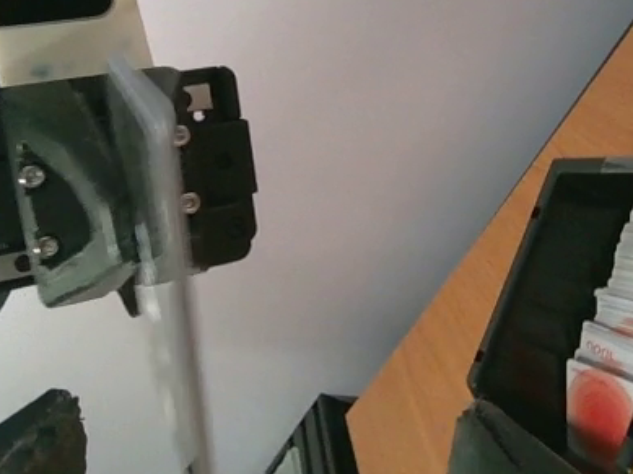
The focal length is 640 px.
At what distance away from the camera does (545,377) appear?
0.385 meters

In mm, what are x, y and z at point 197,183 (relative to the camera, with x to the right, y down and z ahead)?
(-40, -18, 213)

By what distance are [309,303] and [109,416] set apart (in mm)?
260

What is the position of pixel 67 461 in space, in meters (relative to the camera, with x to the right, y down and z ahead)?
(-0.035, 0.031, 0.088)

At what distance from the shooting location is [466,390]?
497 millimetres

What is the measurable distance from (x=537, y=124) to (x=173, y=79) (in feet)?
1.596

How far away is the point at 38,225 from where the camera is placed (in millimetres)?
178

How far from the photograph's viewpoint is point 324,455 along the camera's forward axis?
0.664 m

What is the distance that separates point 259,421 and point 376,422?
0.656 ft

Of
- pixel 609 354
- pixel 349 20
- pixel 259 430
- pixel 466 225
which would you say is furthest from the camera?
pixel 259 430

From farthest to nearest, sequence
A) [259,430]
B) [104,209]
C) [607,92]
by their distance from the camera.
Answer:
[259,430]
[607,92]
[104,209]

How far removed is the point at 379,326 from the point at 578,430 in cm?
33.3

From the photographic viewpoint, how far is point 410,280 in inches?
26.39

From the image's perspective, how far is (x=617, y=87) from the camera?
1.546ft

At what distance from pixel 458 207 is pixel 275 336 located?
232 millimetres

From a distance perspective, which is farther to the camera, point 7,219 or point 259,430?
point 259,430

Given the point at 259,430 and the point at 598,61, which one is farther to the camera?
the point at 259,430

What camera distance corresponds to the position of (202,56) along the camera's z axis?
52.6 centimetres

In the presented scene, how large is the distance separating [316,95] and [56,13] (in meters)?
0.384

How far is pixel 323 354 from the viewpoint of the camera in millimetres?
705

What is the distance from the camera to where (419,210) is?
629mm

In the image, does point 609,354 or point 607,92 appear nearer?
point 609,354

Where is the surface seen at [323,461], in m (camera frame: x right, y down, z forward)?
(0.005, 0.226, 0.657)
